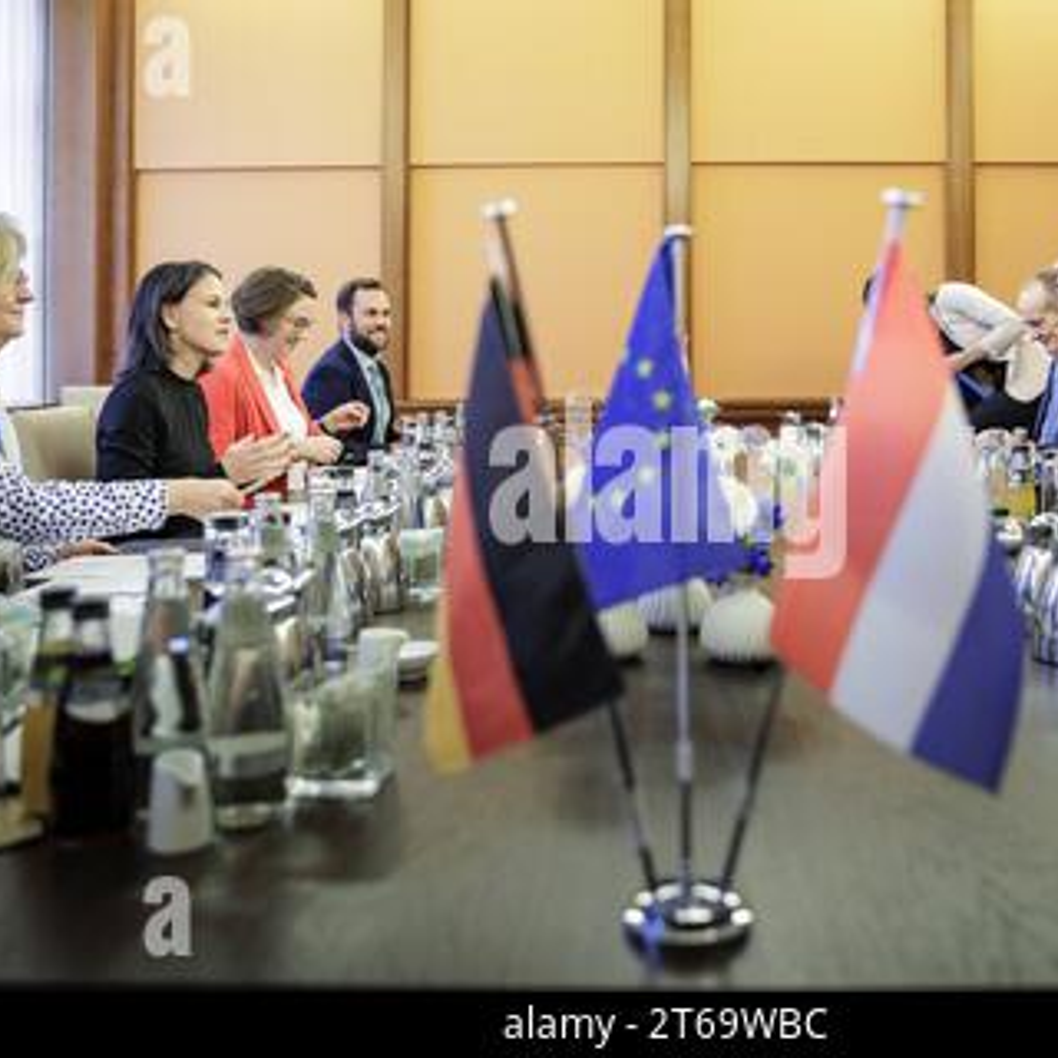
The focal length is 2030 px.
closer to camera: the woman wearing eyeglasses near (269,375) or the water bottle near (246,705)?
water bottle
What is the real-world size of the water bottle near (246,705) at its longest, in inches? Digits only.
8.0
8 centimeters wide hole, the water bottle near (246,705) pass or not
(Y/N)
Y
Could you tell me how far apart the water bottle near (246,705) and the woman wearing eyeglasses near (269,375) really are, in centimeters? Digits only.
321.4
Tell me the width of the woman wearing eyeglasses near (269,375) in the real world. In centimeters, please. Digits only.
48.7
